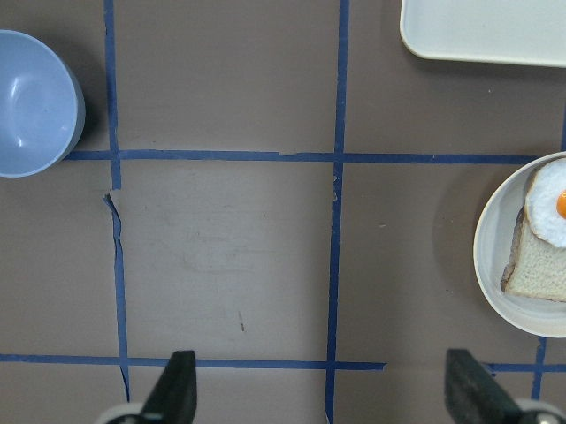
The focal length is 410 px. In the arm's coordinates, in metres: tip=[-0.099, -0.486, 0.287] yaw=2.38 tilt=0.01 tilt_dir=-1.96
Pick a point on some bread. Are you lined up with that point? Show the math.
Bread: at (535, 269)
Going straight down, the gripper lands at: (300, 238)
Gap right in the picture: about 0.250 m
Gap up in the picture: about -0.036 m
Picture right, in the arm's axes = (cos(yaw), sin(yaw)) = (cos(2.38), sin(2.38)) = (-0.724, 0.690)
Picture up, in the arm's axes = (-sin(yaw), cos(yaw)) = (-0.690, -0.724)
Move = gap right * picture right + gap up * picture up = 0.250 * (-0.724, 0.690) + (-0.036) * (-0.690, -0.724) = (-0.156, 0.199) m
Target = tip + move = (-0.099, -0.486) + (-0.156, 0.199) = (-0.255, -0.287) m
Distance to move = sqrt((-0.156)^2 + 0.199^2) = 0.253 m
Lined up (within 0.02 m)? 0.253 >= 0.02, so no
